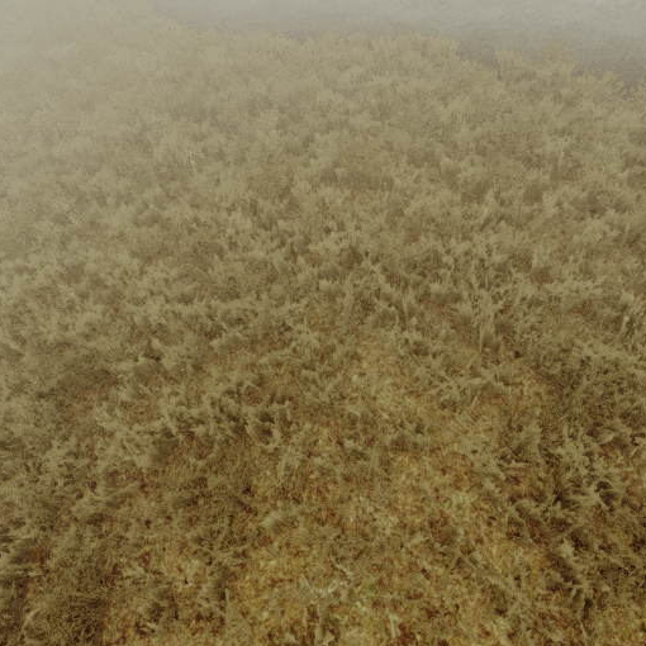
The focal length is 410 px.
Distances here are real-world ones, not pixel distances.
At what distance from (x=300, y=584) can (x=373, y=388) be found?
176 cm

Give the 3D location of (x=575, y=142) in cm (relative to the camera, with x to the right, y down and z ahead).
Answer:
(350, -251, 559)

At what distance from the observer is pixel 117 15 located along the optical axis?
10.6 metres

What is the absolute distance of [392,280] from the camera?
5.04 m

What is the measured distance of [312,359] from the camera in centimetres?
445

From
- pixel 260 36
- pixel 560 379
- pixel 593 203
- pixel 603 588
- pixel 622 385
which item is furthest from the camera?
pixel 260 36

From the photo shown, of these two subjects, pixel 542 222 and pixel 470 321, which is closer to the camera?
pixel 470 321

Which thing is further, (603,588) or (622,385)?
(622,385)

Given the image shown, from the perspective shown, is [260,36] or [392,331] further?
[260,36]

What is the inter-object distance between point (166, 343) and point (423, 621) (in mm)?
3796

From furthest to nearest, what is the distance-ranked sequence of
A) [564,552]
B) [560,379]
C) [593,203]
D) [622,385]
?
1. [593,203]
2. [560,379]
3. [622,385]
4. [564,552]

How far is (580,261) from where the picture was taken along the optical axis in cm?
440

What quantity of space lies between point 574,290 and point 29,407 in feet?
19.0

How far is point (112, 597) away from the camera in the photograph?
11.5 feet

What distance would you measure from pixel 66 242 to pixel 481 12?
33.0 ft

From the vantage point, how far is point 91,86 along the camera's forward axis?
816 centimetres

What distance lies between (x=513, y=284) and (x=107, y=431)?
15.8 feet

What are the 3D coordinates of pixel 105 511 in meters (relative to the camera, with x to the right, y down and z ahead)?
(-2.00, 1.73, 3.76)

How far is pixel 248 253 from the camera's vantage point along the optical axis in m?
5.18

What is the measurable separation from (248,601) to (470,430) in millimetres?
2400

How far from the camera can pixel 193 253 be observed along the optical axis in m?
5.23

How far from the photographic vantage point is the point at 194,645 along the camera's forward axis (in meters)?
3.25

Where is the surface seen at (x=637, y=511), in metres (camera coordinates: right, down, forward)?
(2.58, 1.53, 3.38)
